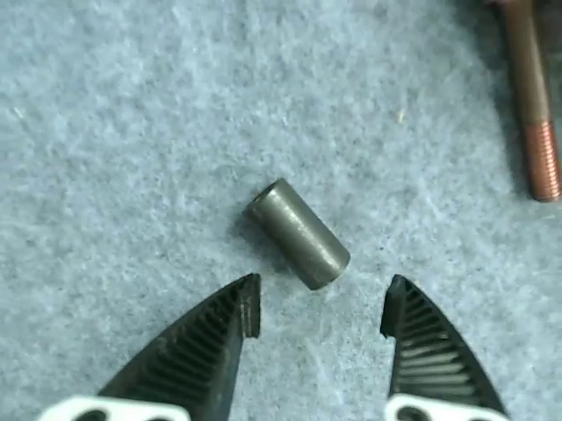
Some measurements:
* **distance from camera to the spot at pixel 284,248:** 12.5 centimetres.
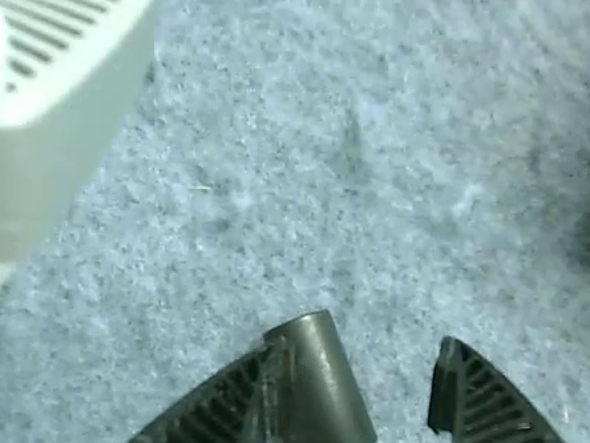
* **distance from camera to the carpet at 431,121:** 16.6 centimetres.
